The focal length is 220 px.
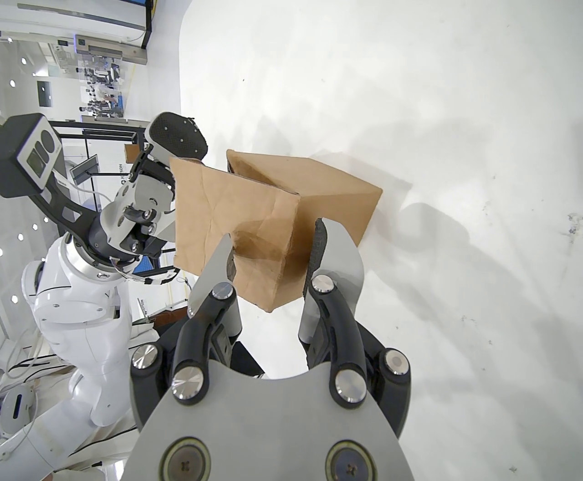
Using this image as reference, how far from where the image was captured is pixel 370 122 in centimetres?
15.0

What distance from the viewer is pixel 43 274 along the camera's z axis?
0.239 metres

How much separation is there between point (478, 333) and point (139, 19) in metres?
4.362

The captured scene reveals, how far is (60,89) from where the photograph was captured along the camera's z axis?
3475 mm

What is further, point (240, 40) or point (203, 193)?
point (240, 40)

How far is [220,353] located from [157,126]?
212 millimetres

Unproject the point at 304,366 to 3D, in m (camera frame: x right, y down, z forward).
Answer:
(0.030, 0.159, 0.251)

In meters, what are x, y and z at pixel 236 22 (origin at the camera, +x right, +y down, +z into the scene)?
(-0.052, -0.262, 0.265)

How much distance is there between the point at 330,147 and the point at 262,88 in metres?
0.126

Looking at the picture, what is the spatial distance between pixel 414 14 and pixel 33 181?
0.275m

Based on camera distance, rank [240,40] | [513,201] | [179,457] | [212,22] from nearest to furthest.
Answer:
[179,457]
[513,201]
[240,40]
[212,22]

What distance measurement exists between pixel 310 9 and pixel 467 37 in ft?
0.439

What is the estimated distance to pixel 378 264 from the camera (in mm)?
160

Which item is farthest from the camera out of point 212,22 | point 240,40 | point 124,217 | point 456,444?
point 212,22

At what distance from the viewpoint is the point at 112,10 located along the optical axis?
100.52 inches

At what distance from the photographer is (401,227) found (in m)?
0.143

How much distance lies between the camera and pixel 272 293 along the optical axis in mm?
125

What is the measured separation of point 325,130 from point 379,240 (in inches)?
3.97

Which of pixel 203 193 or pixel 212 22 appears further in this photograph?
pixel 212 22

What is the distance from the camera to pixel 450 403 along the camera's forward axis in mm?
127

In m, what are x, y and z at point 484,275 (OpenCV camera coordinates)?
(0.111, 0.024, 0.109)

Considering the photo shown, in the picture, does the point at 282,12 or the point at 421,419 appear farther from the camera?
the point at 282,12

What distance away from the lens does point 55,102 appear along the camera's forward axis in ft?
11.549
